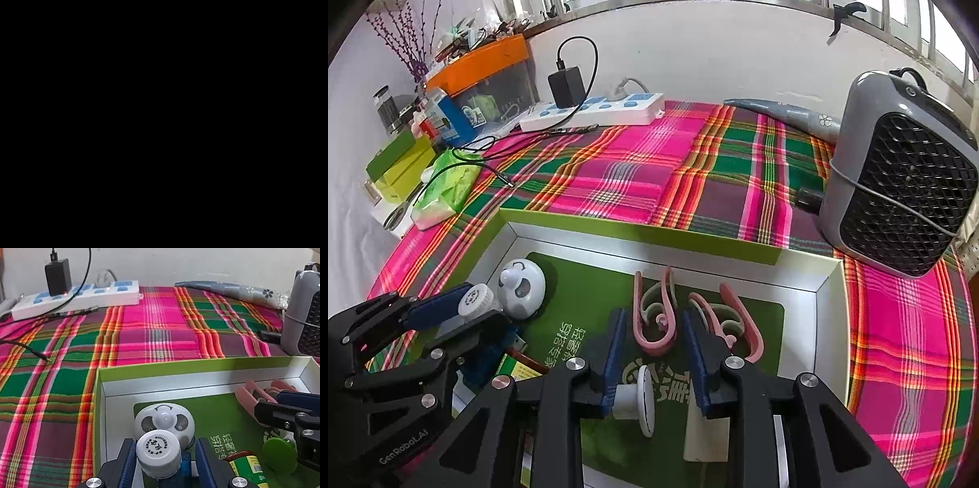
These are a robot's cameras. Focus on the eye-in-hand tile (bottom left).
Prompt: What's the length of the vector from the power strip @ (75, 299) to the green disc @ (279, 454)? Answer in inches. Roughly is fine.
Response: 14

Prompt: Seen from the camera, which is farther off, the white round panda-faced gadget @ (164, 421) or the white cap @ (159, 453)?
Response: white round panda-faced gadget

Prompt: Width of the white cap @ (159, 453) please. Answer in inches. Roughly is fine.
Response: 1

